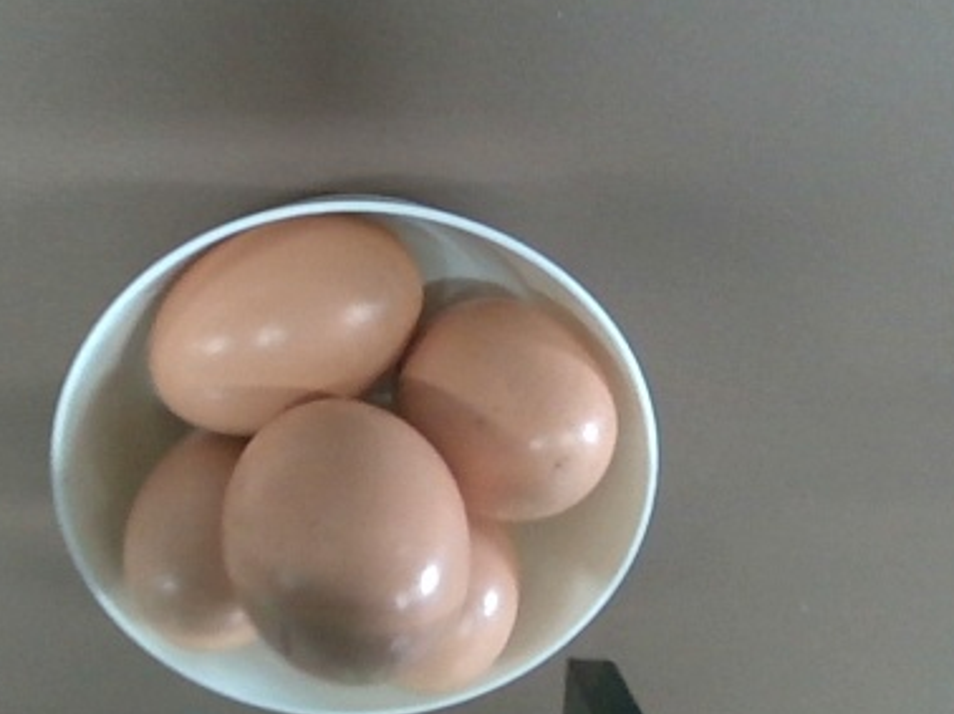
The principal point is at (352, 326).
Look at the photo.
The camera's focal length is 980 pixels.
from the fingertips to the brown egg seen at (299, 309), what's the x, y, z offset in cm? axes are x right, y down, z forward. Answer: [0.1, -6.3, 2.5]
